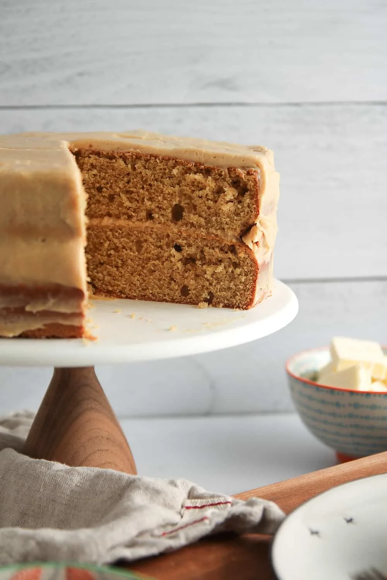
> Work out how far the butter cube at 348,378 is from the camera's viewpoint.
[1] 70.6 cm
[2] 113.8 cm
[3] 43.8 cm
[1]
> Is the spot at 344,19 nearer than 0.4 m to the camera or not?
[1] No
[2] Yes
[1]
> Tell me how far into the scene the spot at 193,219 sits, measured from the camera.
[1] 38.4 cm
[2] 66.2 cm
[2]
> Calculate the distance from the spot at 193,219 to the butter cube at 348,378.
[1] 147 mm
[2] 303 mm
[1]
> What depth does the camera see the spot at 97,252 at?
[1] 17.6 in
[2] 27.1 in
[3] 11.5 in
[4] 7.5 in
[2]
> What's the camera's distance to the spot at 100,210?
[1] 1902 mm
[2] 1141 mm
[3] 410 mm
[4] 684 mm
[4]
